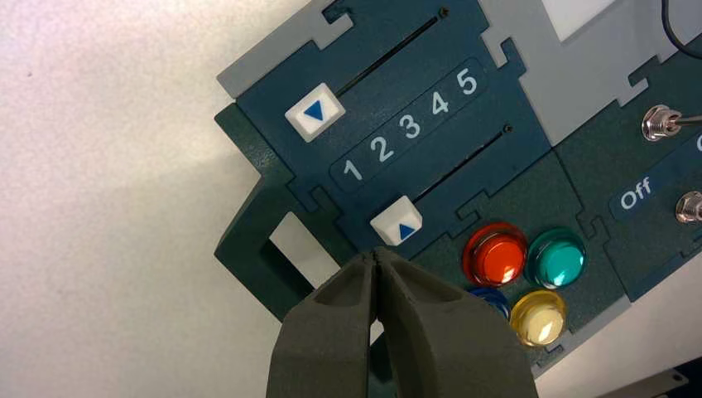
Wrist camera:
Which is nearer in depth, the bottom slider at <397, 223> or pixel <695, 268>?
The bottom slider at <397, 223>

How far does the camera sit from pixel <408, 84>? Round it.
14 centimetres

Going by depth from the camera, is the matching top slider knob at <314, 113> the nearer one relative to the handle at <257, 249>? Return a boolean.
True

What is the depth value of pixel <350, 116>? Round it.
14 centimetres

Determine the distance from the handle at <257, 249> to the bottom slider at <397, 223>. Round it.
6 centimetres

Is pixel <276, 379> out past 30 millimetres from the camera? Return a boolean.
True

